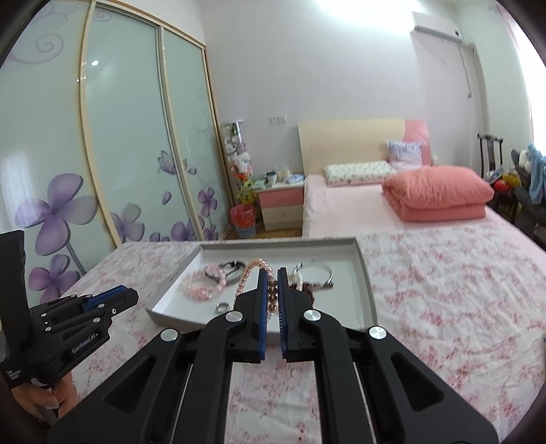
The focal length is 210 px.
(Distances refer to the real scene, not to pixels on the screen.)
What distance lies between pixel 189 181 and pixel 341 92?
5.770 ft

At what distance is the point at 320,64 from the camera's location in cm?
172.8

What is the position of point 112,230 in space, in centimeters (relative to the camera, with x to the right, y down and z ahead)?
(-82.6, 4.4, 85.3)

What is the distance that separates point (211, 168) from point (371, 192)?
1.534m

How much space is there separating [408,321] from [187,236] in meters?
1.653

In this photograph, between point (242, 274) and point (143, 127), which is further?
point (143, 127)

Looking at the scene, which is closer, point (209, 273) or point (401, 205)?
point (209, 273)

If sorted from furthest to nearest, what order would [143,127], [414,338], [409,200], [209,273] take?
[143,127] → [409,200] → [209,273] → [414,338]

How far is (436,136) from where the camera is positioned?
1.761m

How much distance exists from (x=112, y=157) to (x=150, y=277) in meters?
0.942

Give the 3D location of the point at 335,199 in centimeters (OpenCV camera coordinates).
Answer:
(46.4, -16.3, 149.4)

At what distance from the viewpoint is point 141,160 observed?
1143 millimetres

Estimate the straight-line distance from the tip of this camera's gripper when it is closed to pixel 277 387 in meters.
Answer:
0.149

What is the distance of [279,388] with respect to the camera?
173mm

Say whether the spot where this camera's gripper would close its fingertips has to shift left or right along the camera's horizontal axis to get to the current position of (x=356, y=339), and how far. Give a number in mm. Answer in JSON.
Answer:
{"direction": "right", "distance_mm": 32}

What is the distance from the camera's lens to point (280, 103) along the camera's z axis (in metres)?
1.995

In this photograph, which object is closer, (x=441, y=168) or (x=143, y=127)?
(x=441, y=168)

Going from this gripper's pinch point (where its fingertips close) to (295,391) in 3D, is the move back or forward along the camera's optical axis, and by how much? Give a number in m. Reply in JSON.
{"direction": "forward", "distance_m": 0.038}

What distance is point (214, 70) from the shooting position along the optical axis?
6.265 feet

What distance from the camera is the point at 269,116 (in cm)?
206.9

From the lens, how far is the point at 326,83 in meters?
1.816

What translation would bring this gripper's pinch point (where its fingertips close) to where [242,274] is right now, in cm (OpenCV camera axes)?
(-5.7, 5.9, 24.7)

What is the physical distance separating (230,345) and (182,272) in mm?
351

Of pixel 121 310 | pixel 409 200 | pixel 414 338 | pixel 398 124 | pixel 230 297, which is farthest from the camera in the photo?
pixel 398 124

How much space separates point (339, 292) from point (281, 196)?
1782mm

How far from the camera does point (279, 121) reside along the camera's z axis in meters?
2.079

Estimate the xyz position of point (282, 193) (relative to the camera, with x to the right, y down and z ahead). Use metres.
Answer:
(0.097, -0.277, 2.025)
